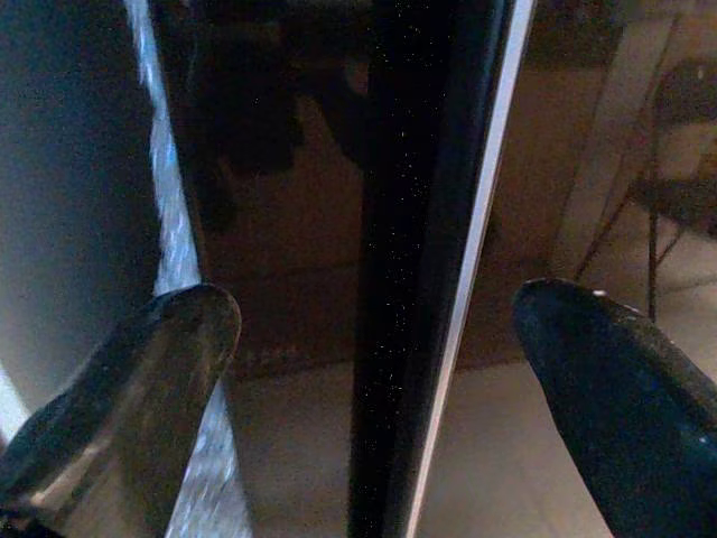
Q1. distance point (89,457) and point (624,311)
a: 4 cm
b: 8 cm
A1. b

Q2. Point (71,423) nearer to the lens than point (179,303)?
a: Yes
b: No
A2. a

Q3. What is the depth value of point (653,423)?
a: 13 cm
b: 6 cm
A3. b

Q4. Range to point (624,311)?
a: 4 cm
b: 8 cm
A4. b

